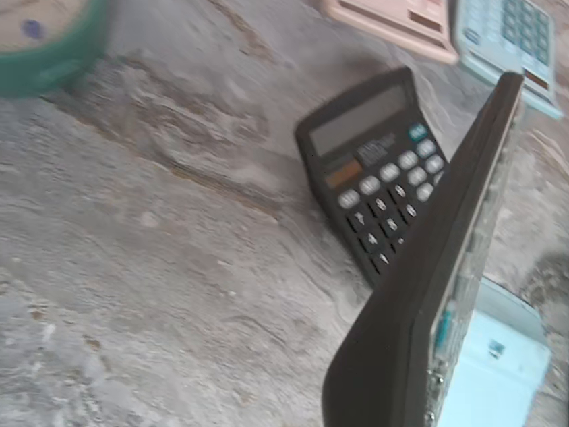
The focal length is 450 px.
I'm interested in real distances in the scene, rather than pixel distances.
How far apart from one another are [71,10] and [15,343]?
18.6cm

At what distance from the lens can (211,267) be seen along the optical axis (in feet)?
1.077

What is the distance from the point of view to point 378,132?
1.168ft

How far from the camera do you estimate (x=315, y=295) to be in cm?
33.9

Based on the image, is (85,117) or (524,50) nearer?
(85,117)

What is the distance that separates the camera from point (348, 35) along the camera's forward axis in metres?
0.411

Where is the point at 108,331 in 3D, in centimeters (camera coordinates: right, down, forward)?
(-10.6, 7.1, 30.3)

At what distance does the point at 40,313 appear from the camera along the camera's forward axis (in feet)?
0.978

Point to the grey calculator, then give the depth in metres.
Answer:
[437, 303], 0.086 metres

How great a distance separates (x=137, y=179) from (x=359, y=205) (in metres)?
0.152

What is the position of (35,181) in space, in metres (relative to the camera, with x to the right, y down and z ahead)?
(-0.148, -0.015, 0.320)

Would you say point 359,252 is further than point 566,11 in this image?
No

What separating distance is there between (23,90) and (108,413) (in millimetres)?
188

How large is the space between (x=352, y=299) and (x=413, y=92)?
6.45 inches

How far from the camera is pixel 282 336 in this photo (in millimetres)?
324

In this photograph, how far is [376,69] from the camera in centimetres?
40.8

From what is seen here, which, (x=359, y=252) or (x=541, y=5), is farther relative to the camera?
(x=541, y=5)

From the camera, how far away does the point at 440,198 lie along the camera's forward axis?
0.106 m
